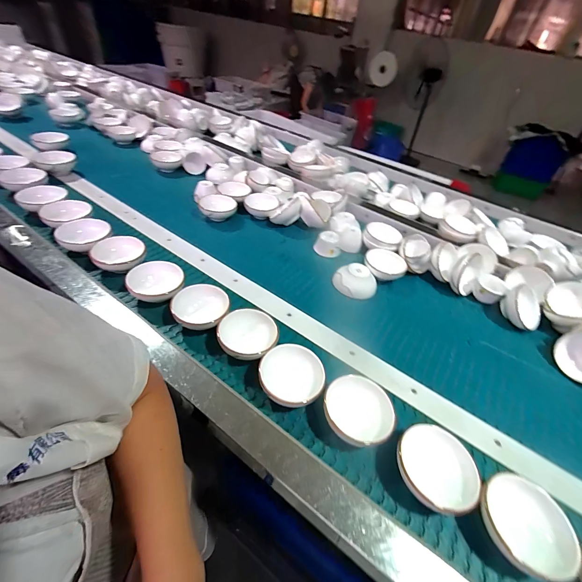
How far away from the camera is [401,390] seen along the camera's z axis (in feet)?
1.795

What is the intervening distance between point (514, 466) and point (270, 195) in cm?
88.7

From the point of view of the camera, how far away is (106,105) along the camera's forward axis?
139.4 centimetres

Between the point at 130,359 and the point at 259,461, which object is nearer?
the point at 130,359

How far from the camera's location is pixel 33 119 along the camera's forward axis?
1281 millimetres

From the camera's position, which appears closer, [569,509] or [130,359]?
[130,359]

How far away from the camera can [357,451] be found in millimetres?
457

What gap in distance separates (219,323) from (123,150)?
1.055 metres

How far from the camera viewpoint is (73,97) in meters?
1.477

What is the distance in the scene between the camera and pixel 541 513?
14.87 inches

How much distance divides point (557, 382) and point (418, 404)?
1.102 ft

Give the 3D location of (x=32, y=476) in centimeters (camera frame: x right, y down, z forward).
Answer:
(-13.5, 9.6, 15.5)

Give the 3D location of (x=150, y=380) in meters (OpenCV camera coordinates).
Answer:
(-0.152, 0.097, 0.323)

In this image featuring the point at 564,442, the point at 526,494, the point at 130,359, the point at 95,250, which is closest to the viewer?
the point at 130,359

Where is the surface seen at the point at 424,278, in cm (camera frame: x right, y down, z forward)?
(37.0, -3.6, 82.4)

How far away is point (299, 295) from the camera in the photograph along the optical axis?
70.3 centimetres

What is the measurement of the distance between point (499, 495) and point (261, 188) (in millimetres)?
949

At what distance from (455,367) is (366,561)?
40.4 cm

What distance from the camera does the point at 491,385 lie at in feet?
1.935

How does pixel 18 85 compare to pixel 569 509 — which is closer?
pixel 569 509

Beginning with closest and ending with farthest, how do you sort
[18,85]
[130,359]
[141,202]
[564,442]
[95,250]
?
[130,359]
[564,442]
[95,250]
[141,202]
[18,85]

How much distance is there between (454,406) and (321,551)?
1.710ft

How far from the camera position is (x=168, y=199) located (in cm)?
98.3
